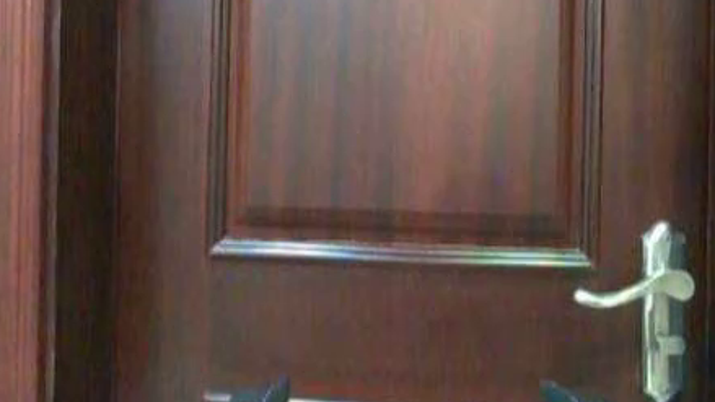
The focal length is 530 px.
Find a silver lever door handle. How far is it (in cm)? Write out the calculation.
Pixel: (673, 284)
Endpoints: (573, 295), (693, 282)
Size in the image = sqrt((693 - 573)^2 + (295 - 282)^2) = 121 px
True size: about 11.8 cm
Depth = focal length * true size / size in the image = 530 * 11.8 / 121 = 51.7 cm
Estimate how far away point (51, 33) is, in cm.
51.9
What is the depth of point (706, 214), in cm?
55.2
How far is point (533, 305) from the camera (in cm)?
57.2
